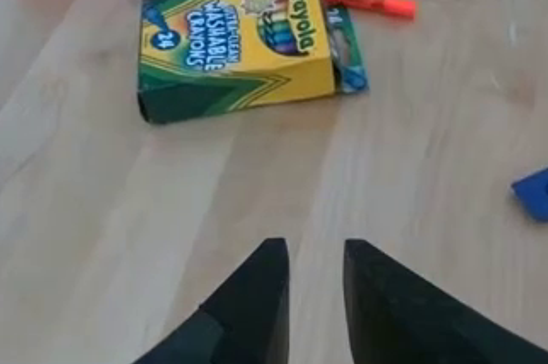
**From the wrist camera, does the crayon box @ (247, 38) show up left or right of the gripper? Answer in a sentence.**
Measured against the claw, the crayon box @ (247, 38) lies left.

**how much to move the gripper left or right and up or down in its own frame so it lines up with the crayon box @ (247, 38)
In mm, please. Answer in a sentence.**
In the tool frame, pointing the fingers straight at the crayon box @ (247, 38) calls for a shift of 20 mm left and 22 mm up.

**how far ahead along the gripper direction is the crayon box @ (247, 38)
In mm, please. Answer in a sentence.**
Along the tool axis, the crayon box @ (247, 38) sits beyond the tool tip by 190 mm.

